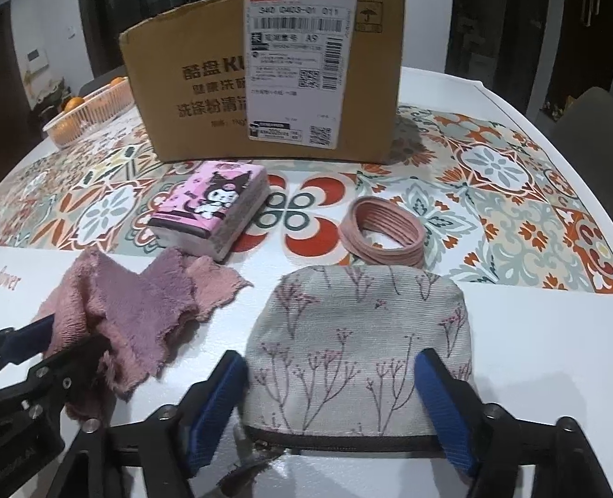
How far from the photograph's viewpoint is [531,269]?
0.465 feet

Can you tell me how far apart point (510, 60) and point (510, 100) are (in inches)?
18.70

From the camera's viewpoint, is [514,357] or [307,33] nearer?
[514,357]

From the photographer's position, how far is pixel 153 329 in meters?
0.124

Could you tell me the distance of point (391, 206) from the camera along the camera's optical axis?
0.159 m

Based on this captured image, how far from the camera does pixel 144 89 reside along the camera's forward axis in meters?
0.197

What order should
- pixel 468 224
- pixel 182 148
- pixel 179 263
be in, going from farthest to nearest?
pixel 182 148
pixel 468 224
pixel 179 263

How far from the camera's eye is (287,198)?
19.9 cm

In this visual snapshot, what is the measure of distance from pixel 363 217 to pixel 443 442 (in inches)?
4.89

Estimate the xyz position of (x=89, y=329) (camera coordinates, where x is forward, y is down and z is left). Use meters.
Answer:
(0.127, 0.042, 0.127)

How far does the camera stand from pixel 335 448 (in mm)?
90

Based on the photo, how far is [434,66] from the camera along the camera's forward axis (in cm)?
108.0

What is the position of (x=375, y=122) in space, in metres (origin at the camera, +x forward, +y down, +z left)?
(0.194, -0.094, -0.049)

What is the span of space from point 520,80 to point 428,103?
2771 mm

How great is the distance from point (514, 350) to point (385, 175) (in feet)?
0.505

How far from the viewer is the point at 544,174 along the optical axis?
0.219 meters

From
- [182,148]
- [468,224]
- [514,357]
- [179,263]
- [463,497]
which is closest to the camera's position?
[463,497]

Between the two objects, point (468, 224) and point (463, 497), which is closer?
point (463, 497)

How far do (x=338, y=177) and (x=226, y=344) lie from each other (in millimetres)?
145

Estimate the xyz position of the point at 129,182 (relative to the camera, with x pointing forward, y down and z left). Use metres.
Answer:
(0.251, -0.072, 0.183)

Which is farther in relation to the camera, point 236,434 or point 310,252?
point 310,252

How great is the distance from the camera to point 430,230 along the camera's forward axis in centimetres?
16.9

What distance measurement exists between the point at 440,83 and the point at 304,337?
53.7 centimetres
